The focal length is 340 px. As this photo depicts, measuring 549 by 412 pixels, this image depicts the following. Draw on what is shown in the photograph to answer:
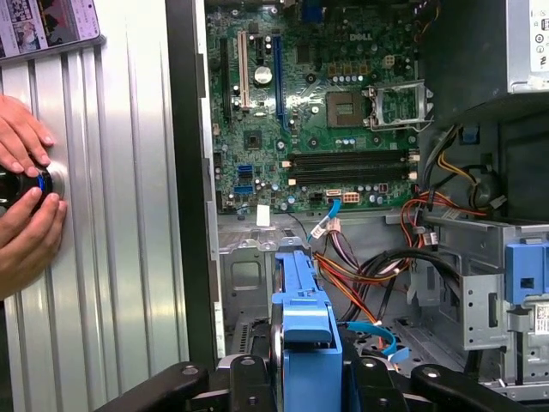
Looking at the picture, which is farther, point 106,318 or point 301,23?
point 106,318

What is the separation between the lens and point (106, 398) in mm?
428

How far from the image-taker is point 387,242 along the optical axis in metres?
0.425

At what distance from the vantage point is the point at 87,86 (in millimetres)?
408

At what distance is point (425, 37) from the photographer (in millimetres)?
385

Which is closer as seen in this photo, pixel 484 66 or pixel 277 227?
pixel 484 66

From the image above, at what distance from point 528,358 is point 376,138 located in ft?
0.851

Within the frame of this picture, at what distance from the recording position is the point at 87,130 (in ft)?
1.349

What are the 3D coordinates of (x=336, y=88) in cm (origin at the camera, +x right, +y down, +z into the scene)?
(7.4, -14.3, 40.0)

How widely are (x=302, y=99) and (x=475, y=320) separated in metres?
0.285

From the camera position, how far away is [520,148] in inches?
15.17

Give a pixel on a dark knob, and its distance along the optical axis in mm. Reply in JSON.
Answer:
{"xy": [21, 182], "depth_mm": 368}

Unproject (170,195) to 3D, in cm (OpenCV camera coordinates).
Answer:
(-12.8, -1.8, 41.8)

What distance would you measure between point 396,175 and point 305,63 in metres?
0.171

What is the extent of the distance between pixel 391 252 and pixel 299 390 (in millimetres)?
282

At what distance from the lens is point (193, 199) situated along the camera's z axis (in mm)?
247

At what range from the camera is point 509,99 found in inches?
11.22

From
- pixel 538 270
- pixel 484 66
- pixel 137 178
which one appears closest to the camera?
pixel 538 270
